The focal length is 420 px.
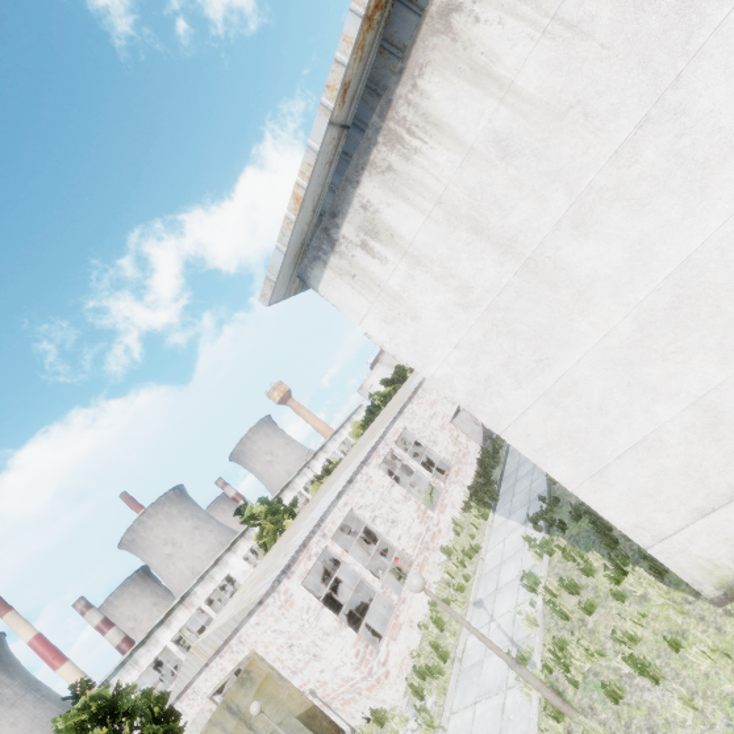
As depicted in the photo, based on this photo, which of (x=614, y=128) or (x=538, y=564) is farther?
(x=538, y=564)

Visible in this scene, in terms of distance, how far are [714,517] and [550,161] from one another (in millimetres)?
5135

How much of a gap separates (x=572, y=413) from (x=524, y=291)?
6.11 feet

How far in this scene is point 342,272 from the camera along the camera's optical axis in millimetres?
6424

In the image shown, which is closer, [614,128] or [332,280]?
[614,128]

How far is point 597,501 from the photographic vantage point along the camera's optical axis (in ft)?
20.1

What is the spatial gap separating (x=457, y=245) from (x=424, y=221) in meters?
0.55

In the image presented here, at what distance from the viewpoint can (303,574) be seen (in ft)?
44.7

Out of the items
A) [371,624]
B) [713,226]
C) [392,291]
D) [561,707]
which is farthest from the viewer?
[371,624]

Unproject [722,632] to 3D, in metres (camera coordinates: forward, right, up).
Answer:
(5.73, 4.93, -3.66)

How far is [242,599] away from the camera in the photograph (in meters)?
15.0

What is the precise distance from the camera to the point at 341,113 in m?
5.20

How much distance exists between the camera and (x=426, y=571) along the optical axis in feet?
52.4

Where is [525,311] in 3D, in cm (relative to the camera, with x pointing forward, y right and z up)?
(552, 212, 75)

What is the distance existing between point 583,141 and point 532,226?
1017 mm

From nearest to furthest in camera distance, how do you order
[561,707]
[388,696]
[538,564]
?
1. [561,707]
2. [538,564]
3. [388,696]

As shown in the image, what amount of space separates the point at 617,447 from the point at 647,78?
4.38 metres

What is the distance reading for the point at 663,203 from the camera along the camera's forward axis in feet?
14.7

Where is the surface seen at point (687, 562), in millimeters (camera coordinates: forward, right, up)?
(5926, 4591, -2785)

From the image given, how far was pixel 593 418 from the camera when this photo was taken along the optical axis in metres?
5.70

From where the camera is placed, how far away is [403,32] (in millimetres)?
4888

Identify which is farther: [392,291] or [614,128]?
[392,291]

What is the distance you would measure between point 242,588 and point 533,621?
12.3 metres
